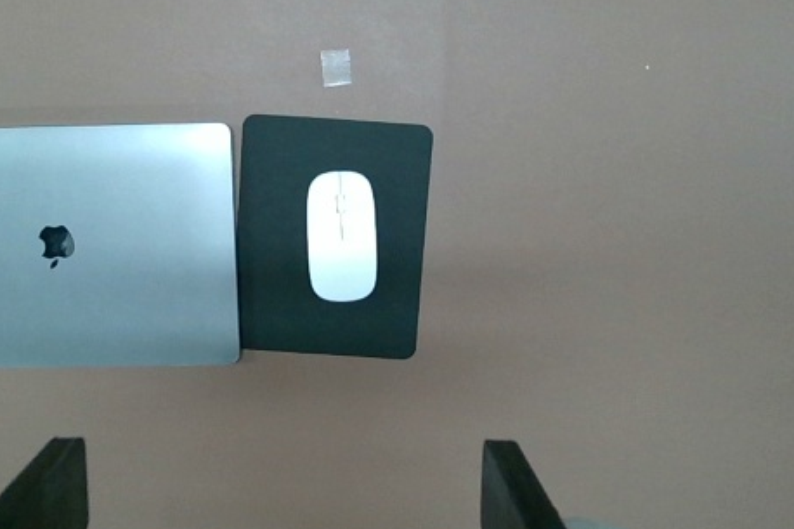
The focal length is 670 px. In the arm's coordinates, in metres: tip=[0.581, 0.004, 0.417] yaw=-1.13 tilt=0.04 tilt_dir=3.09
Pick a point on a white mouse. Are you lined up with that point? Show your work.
White mouse: pixel (342, 235)
Spot straight below the gripper: (326, 212)
Gap right in the picture: about 0.014 m
Gap up in the picture: about -0.020 m
Picture right, in the arm's axes = (cos(yaw), sin(yaw)) = (cos(-1.13), sin(-1.13)) = (0.427, -0.904)
Picture up, in the arm's axes = (-sin(yaw), cos(yaw)) = (0.904, 0.427)
Move = gap right * picture right + gap up * picture up = 0.014 * (0.427, -0.904) + (-0.020) * (0.904, 0.427) = (-0.012, -0.021) m
Target = tip + move = (0.581, 0.004) + (-0.012, -0.021) = (0.569, -0.017) m
Distance to move = sqrt((-0.012)^2 + (-0.021)^2) = 0.024 m
Lined up (within 0.02 m)? 0.024 >= 0.02, so no
